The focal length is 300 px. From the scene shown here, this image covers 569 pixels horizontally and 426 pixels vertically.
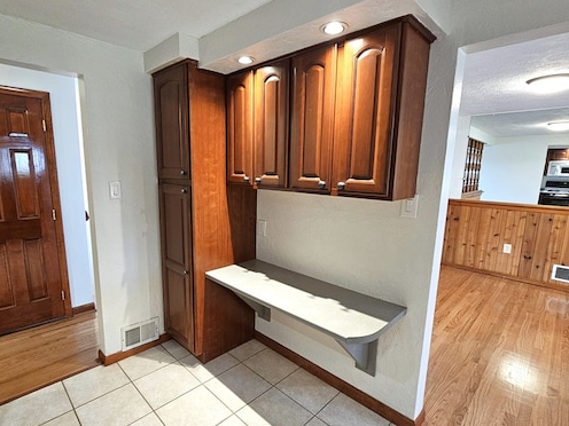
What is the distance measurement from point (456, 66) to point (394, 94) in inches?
14.6

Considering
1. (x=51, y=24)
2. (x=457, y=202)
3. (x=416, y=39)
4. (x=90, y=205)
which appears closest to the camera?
(x=416, y=39)

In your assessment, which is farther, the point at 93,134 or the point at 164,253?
the point at 164,253

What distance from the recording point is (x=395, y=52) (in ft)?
4.34

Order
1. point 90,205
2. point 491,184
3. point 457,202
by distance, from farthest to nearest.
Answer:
point 491,184 → point 457,202 → point 90,205

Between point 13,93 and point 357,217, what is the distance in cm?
283

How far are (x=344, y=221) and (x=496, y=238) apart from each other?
3439 mm

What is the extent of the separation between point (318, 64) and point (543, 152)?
24.1 feet

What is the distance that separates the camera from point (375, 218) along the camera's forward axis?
1807mm

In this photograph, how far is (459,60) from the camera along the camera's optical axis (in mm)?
1469

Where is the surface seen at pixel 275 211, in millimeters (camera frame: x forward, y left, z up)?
(2363, 79, 13)

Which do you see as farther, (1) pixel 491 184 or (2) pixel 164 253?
(1) pixel 491 184

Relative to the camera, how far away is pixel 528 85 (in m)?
2.81

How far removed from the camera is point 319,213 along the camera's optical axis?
82.4 inches

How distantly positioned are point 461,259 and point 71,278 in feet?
16.4

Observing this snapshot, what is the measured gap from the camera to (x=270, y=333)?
2521mm

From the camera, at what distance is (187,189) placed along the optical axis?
203 cm

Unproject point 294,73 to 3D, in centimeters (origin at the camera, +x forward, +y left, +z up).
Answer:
(165, -4, 76)

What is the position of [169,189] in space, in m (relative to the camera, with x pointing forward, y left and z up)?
(2.20, 0.87, 0.18)

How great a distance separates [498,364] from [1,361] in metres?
3.81

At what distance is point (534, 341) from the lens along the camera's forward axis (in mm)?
2817

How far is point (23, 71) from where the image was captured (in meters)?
2.29

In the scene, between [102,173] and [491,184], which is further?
[491,184]
